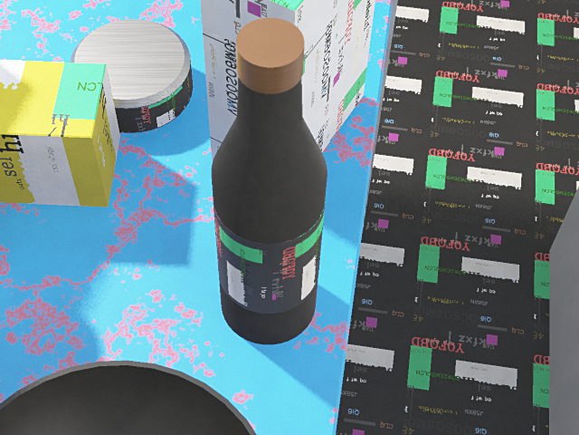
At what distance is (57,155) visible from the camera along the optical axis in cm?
60.7

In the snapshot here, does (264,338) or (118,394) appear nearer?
(118,394)

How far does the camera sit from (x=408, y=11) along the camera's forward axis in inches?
81.61

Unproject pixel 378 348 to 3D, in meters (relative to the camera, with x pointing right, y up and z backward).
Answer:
(0.149, -0.218, -1.622)

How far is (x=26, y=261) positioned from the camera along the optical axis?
0.628m

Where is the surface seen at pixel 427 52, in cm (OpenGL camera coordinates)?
(28.5, 34.1, -200.7)

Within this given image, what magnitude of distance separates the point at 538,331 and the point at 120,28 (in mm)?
1142

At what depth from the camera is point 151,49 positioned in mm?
688

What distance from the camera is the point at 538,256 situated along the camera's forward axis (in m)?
1.731

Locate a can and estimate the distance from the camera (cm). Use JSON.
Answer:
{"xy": [141, 71], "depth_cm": 67.6}

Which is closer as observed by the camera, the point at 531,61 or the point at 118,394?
the point at 118,394

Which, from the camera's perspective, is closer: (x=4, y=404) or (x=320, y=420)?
(x=4, y=404)

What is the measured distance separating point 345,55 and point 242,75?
0.214 meters

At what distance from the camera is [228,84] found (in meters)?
0.598

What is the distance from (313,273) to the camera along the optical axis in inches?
21.86

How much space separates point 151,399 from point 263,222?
134mm

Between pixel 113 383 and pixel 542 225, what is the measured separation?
4.423 ft

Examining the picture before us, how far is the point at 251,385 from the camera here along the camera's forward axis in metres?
0.582
